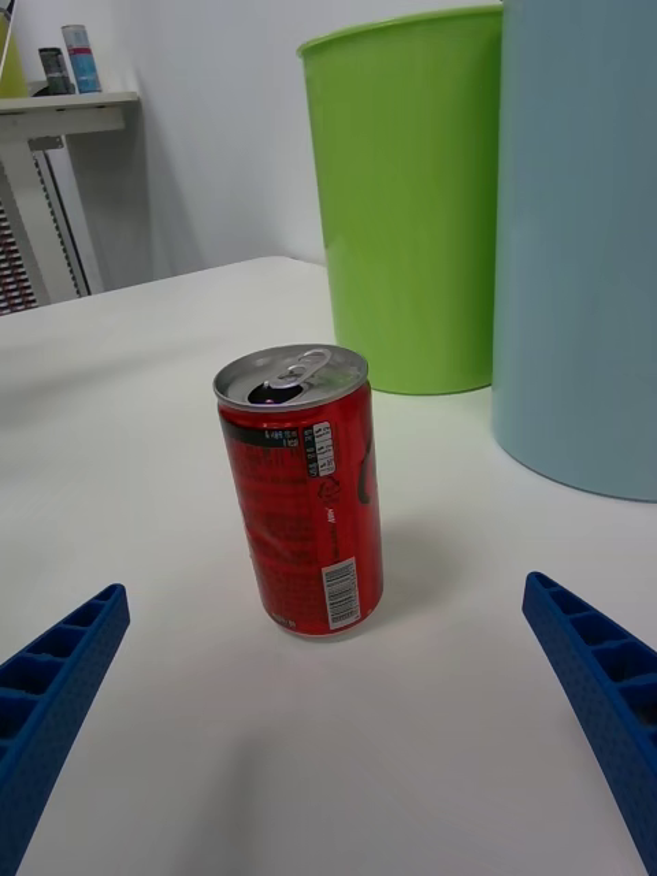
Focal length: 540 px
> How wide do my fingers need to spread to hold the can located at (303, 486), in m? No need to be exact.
about 0.05 metres
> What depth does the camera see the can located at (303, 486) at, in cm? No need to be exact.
about 17 centimetres
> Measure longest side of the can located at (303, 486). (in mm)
about 110 millimetres
